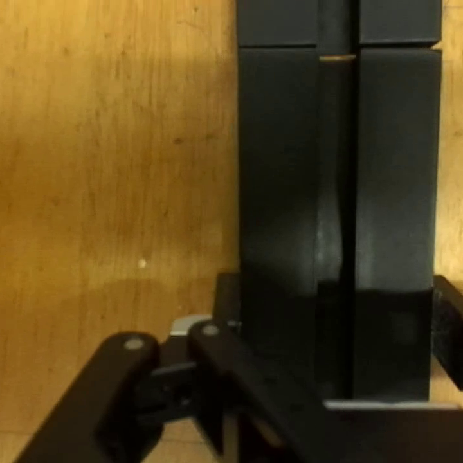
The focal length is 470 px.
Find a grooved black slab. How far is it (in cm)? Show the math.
Location: (399, 111)
Endpoints: (356, 222), (434, 224)
Span in pixels = sqrt((434 - 356)**2 + (224 - 222)**2) = 78 px
True span ~ 2.5 cm
Distance = focal length * true span / span in pixels = 470 * 2.5 / 78 = 15.1 cm
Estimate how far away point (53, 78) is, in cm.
16.1
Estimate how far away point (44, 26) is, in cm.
15.9
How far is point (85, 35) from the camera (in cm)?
15.9
